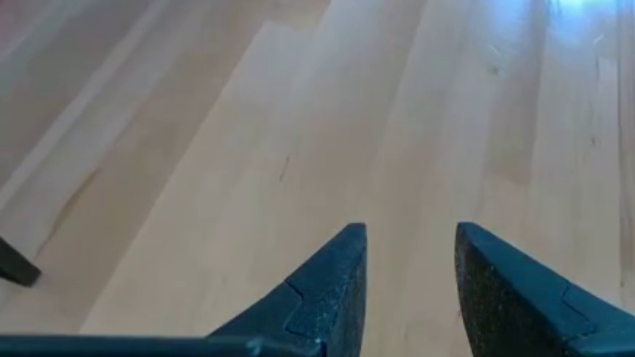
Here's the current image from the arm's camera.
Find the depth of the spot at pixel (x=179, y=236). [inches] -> about 13.5 inches
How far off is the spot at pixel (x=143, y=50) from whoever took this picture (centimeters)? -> about 40.9 centimeters
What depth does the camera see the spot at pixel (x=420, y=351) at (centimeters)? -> about 33.5 centimeters
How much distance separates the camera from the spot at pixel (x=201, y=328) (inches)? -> about 12.6 inches
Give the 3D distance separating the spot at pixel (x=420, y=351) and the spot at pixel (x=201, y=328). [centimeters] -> about 15.1 centimeters
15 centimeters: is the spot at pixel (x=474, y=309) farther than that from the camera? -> no
